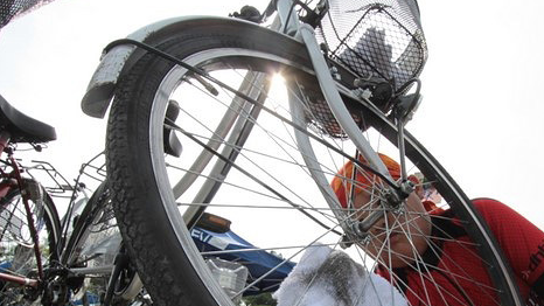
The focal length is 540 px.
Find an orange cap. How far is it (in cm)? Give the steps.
Pixel: (358, 178)
Edge pixels: (333, 189), (396, 161)
Apparent span = sqrt((396 - 333)^2 + (189 - 161)^2) = 69 px
Real span: about 15.5 cm
Distance from the camera = focal length * real span / apparent span = 540 * 15.5 / 69 = 121.3 cm
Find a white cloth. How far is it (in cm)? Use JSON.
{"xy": [336, 305], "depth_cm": 90.4}
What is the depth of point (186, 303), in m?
0.697
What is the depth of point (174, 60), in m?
0.864
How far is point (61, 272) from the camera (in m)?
1.774
